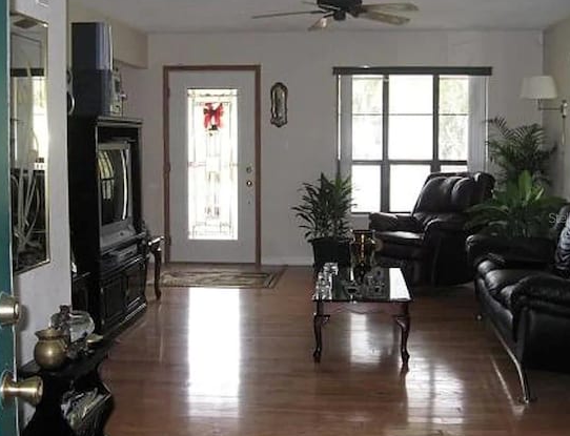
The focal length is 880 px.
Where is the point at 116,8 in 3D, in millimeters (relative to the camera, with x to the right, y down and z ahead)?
(-1450, -1798, 7536)

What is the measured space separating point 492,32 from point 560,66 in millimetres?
1027

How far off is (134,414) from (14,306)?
265 cm

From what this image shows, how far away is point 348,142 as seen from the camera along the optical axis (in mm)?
9253

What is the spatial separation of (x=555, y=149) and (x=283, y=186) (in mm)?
2784

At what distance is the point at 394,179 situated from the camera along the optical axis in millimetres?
9285

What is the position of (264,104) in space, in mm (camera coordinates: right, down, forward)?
(-218, -1205, 9325)

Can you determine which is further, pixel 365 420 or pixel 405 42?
pixel 405 42

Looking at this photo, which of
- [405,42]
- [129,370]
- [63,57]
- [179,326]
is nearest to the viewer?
[63,57]

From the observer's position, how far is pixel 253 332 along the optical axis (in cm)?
603

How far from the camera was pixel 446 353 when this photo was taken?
5427 millimetres

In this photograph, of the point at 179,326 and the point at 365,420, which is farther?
the point at 179,326

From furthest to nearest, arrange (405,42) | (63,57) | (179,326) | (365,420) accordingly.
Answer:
1. (405,42)
2. (179,326)
3. (365,420)
4. (63,57)

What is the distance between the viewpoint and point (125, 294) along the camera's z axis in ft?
19.9

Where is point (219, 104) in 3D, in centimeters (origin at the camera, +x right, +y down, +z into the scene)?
(-71, -122, 945)

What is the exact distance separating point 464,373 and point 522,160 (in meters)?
4.00

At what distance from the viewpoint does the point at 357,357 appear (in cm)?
531

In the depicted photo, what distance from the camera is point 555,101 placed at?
8353 mm

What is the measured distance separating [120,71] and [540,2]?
14.2 ft

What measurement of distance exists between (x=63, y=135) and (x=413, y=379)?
2.42 meters

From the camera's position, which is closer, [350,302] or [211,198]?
[350,302]

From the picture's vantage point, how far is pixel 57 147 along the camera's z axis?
340 centimetres

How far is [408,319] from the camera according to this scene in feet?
16.8
